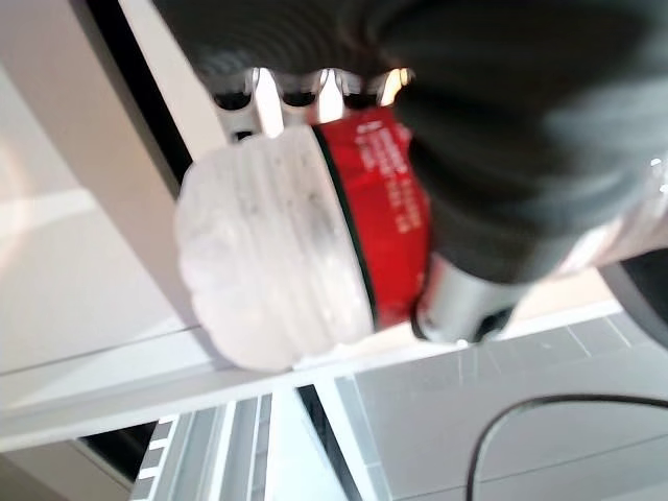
**Question:** Is the distance from the camera to pixel (88, 98) smaller than the distance from the camera to pixel (365, 147)? Answer yes or no.
**Answer:** no

**Question:** How far does pixel (296, 143) lie from the point of view of this shot (cm)?
**Answer:** 9.2 centimetres

**Question:** From the camera's viewpoint, is pixel (122, 303) closer in than pixel (230, 233)? Answer yes or no.
**Answer:** no

**Question:** Out of pixel (170, 484) and pixel (227, 154), which one is the farther away?
**Answer:** pixel (170, 484)

**Question:** Distance of pixel (170, 484) relative to pixel (88, 98) (cm)?
**Answer:** 34.1 centimetres

